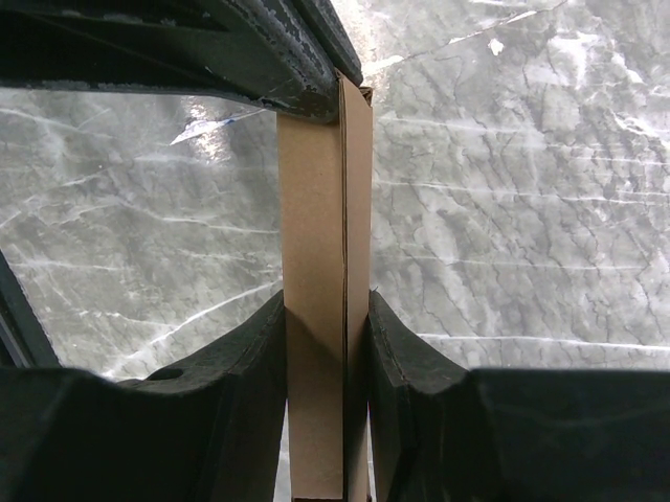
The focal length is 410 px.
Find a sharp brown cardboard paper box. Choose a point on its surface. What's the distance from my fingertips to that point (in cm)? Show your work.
Where the fingertips would meet: pixel (327, 299), depth ≈ 14.9 cm
Sharp brown cardboard paper box: pixel (325, 159), depth ≈ 10.9 cm
Forward = object depth − fingertip depth = 10.9 − 14.9 = -4.0 cm
Right of the fingertips ≈ 0.1 cm
Down from the fingertips ≈ -4.2 cm
Total distance = √(forward² + right² + down²) = √((-4.0)² + 0.1² + (-4.2)²) = 5.8 cm
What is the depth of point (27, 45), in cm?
7.4
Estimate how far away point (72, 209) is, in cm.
19.7
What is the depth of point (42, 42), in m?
0.07
